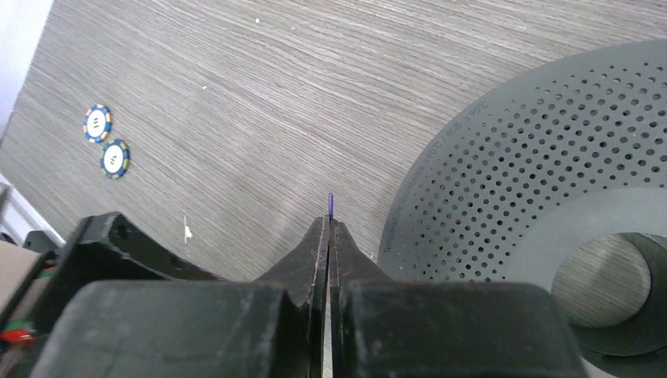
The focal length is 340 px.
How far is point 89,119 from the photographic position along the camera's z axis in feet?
1.156

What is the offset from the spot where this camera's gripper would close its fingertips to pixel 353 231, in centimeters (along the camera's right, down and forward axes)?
(1.6, 1.2, 8.7)

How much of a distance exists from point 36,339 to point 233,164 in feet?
0.581

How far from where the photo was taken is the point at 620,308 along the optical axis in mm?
178

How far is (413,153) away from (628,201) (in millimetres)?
117

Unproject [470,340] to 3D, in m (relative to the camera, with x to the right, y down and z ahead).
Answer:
(0.012, 0.014, 0.031)

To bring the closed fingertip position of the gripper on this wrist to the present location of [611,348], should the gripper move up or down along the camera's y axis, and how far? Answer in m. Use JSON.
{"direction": "down", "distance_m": 0.057}

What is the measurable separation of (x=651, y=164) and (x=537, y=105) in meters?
0.044

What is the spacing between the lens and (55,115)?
1.247 feet

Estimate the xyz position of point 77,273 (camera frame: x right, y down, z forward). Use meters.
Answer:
(-0.111, 0.036, 0.145)

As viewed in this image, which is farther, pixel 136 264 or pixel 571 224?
pixel 136 264

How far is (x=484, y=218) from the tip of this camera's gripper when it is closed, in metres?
0.067

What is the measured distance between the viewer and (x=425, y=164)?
0.512 feet

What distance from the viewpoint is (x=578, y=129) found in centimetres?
13.3

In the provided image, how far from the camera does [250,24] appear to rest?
0.281 m

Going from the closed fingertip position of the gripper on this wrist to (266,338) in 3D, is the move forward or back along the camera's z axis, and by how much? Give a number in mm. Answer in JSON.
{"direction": "back", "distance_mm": 114}

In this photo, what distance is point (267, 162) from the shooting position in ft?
0.878

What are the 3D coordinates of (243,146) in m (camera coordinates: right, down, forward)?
(-0.075, -0.035, 0.277)

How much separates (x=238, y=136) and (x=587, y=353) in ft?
0.848

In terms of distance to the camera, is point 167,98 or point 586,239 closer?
point 586,239

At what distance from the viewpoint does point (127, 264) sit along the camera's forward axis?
158 mm

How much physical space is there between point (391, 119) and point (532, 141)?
105 mm

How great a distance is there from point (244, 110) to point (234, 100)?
1.5 cm

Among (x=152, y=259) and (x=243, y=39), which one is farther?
(x=243, y=39)

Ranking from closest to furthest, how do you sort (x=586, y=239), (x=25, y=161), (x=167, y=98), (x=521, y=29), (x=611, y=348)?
(x=586, y=239), (x=611, y=348), (x=521, y=29), (x=167, y=98), (x=25, y=161)

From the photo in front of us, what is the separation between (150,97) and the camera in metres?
0.323

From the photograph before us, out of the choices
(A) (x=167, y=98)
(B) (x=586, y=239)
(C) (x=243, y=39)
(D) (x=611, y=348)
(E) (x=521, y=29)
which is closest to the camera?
(B) (x=586, y=239)
